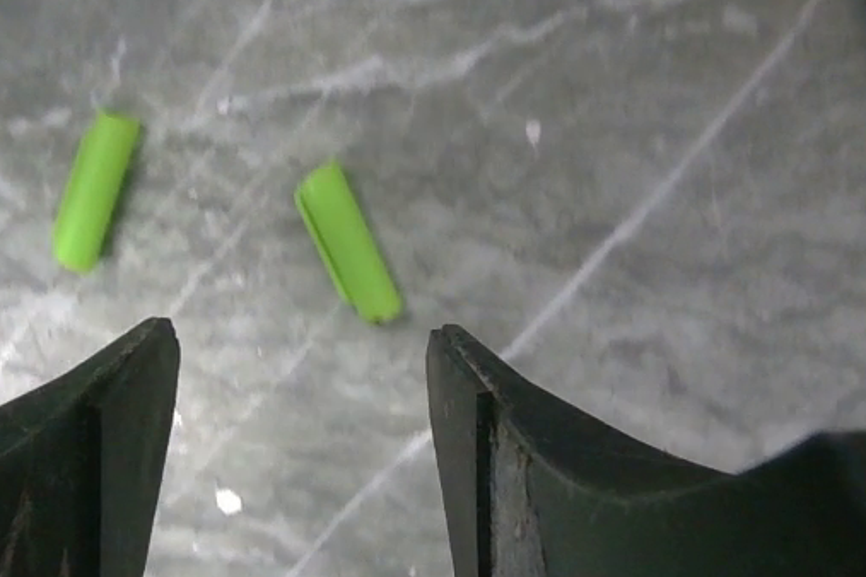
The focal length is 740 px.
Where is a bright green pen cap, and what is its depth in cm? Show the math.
Position in the image: (325, 200)
Edges: (312, 172), (380, 323)
Size in the image = sqrt((380 - 312)**2 + (323 - 172)**2) = 166 px
Physical size ~ 4.2 cm
Distance from the camera = focal length * physical size / size in the image = 740 * 4.2 / 166 = 18.7 cm
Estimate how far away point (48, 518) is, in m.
0.084
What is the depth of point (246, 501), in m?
0.210
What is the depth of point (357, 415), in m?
0.203
